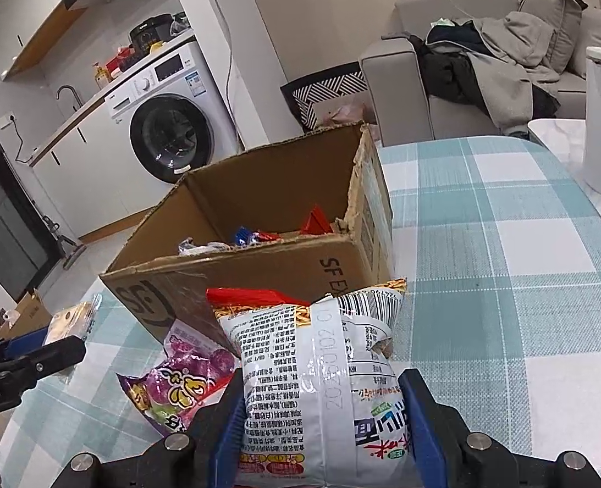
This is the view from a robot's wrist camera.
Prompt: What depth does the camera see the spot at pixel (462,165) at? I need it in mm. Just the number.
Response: 363

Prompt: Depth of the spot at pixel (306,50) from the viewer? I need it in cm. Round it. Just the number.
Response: 166

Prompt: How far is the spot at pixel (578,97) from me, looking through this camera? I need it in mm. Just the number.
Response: 778

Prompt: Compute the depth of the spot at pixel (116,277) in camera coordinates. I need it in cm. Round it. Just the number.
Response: 21

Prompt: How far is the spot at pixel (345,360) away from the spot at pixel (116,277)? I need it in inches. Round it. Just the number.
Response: 7

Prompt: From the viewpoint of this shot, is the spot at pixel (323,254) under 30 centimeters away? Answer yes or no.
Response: Yes

